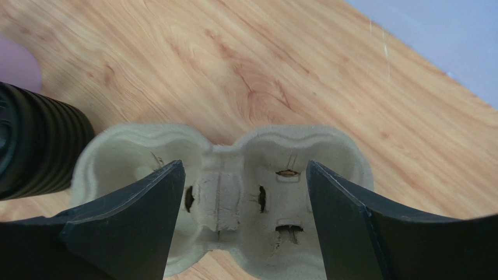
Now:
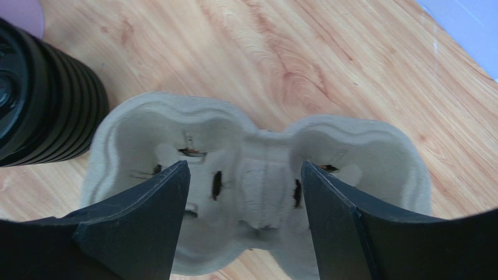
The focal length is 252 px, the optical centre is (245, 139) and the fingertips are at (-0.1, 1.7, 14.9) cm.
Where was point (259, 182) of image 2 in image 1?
[214, 190]
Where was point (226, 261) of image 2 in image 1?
[189, 262]
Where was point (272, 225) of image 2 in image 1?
[230, 228]
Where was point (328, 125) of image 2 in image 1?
[274, 134]
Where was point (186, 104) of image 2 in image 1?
[149, 131]
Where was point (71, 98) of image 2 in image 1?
[57, 137]
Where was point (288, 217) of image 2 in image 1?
[253, 221]
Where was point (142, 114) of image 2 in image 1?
[115, 142]
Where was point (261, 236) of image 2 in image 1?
[221, 238]
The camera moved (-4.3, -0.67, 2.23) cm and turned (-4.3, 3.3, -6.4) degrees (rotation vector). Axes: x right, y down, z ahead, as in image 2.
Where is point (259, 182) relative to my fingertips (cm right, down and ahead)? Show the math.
Match in image 1: (214, 190)
Lens distortion: small
Without the rotation = (214, 190) rotated by (4.3, -3.3, 6.4) degrees = (195, 166)
Disparity in x = 195 - 259 = -64 px
Pixels from centre = 195 - 245 = -50 px
Depth = (focal length × move right - pixels from centre × move ahead) / disparity = (252 × (-4.3) - (-50) × 2.23) / (-64) = (-1083.6 - (-111.5)) / (-64) = -972.1 / (-64) = 15.2 cm
Right of the camera = (x - centre x) × depth / focal length = (259 - 245) × 15.2 / 252 = 0.8 cm
Down from the camera = (y - centre y) × depth / focal length = (182 - 139) × 15.2 / 252 = 2.6 cm
From the fingertips = (right, down, depth) - fingertips = (0.8, 2.6, 15.2) - (-0.1, 1.7, 14.9) = (0.9, 0.9, 0.3) cm
Is that point where the fingertips would close? yes
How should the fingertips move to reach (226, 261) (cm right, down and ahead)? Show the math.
Match in image 1: (189, 262)
Lens distortion: small
Without the rotation = (189, 262) rotated by (4.3, -3.3, 6.4) degrees = (163, 234)
Disparity in x = 163 - 226 = -63 px
Pixels from centre = 163 - 245 = -82 px
Depth = (focal length × move right - pixels from centre × move ahead) / disparity = (252 × (-4.3) - (-82) × 2.23) / (-63) = (-1083.6 - (-182.86)) / (-63) = -900.74 / (-63) = 14.3 cm
Right of the camera = (x - centre x) × depth / focal length = (226 - 245) × 14.3 / 252 = -1.1 cm
Down from the camera = (y - centre y) × depth / focal length = (261 - 139) × 14.3 / 252 = 6.9 cm
From the fingertips = (right, down, depth) - fingertips = (-1.1, 6.9, 14.3) - (-0.1, 1.7, 14.9) = (-1.0, 5.2, -0.6) cm
Is that point where the fingertips would close? no
